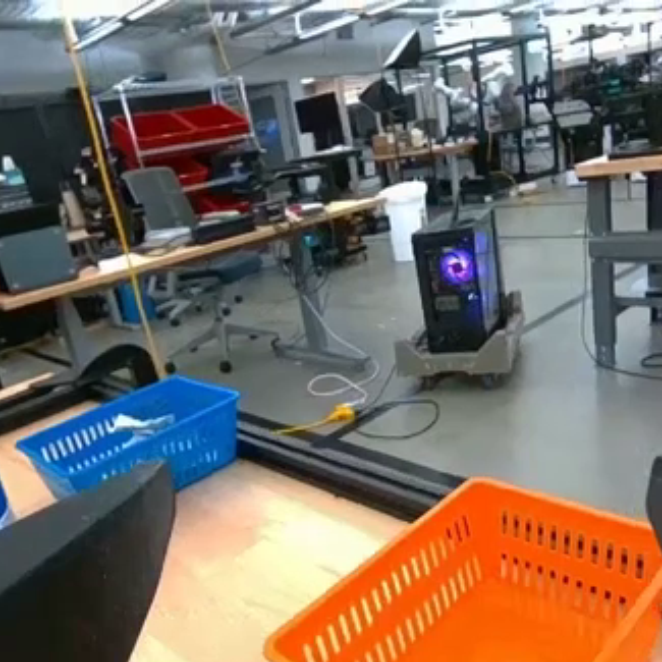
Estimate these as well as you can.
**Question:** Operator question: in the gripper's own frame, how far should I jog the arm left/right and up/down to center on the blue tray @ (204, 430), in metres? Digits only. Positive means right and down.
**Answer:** [-0.125, 0.174]

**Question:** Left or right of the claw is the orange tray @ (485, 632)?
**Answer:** right

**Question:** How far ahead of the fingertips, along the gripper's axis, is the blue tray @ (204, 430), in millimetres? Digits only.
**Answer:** 378

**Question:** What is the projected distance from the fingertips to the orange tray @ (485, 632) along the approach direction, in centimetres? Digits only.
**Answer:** 15.8

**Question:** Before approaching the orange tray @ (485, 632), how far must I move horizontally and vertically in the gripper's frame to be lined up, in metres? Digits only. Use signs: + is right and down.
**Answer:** [0.056, 0.176]

